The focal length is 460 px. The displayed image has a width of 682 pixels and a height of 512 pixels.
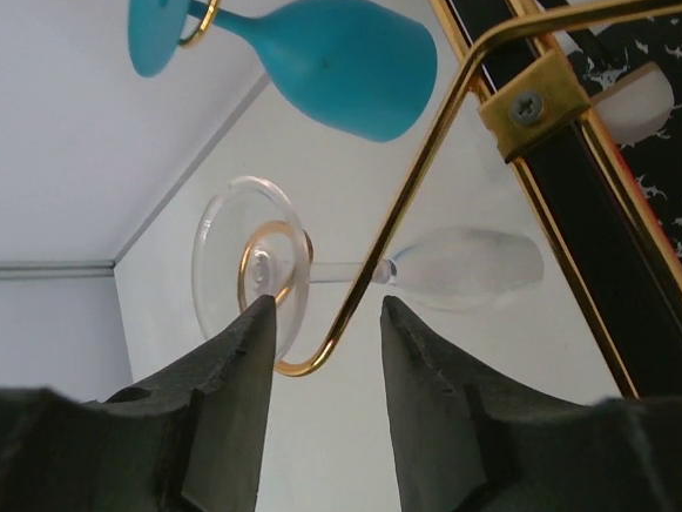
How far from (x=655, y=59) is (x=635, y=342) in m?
0.306

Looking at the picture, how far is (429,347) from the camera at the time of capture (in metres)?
0.100

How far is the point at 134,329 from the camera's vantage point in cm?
91.4

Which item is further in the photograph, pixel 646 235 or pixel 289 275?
pixel 289 275

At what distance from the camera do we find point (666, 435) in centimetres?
3.3

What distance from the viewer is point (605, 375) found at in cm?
34.2

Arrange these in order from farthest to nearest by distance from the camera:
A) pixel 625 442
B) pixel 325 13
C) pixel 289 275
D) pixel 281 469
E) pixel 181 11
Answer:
pixel 281 469
pixel 325 13
pixel 181 11
pixel 289 275
pixel 625 442

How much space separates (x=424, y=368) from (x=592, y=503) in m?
0.052

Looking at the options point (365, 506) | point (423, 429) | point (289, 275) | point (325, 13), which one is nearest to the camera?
point (423, 429)

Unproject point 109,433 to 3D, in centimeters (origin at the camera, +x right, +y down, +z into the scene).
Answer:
(-2.1, 1.6, 4.2)

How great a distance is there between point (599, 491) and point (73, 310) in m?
1.102

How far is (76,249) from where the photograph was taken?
92.6 cm

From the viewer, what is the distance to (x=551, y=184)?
9.9 centimetres

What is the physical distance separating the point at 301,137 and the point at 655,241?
519 millimetres

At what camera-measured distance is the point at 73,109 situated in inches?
23.22

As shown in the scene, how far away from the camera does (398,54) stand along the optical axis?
0.894 ft

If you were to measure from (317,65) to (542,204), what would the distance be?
188 mm

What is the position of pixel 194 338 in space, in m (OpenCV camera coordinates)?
(-0.241, 0.136, 0.751)

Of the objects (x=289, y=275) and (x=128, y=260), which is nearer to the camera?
(x=289, y=275)

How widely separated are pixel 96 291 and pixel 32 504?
1110mm

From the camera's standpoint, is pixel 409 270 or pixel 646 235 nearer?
pixel 646 235

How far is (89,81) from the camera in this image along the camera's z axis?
560mm

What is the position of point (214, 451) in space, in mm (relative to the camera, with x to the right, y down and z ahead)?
(-19, 29, 68)
